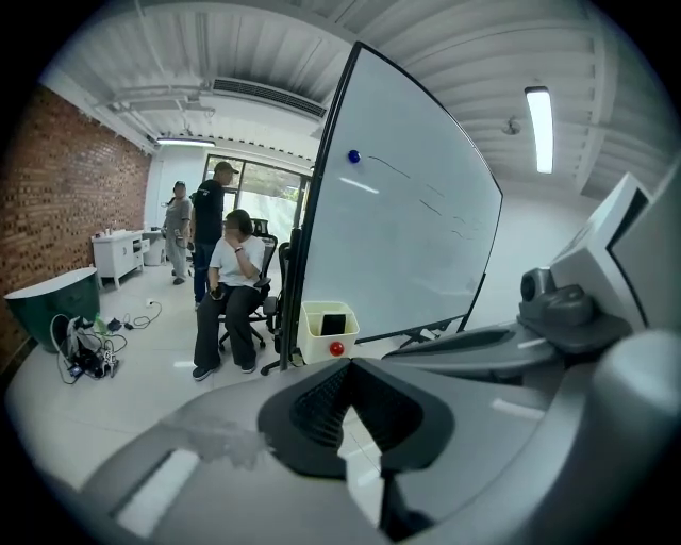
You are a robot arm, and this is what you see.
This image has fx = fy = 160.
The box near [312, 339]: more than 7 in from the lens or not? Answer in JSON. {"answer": true}
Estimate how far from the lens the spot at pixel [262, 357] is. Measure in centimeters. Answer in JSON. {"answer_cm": 125.1}
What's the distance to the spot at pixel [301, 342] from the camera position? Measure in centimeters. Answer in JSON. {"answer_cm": 35.1}
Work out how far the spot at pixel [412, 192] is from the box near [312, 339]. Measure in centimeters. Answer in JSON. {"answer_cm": 45.4}
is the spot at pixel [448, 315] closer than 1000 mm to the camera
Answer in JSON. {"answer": true}
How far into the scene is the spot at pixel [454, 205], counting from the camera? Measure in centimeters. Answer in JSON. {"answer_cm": 50.9}
